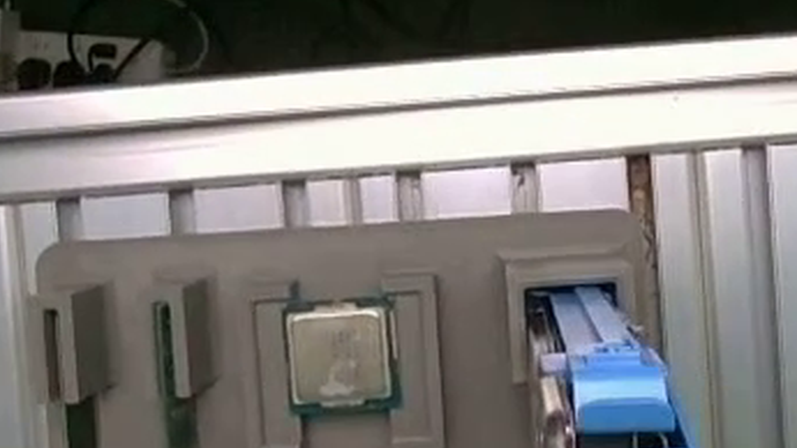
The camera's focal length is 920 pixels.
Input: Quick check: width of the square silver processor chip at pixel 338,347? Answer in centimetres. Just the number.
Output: 3.3
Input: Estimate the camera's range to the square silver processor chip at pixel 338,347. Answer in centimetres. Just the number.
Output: 29.7
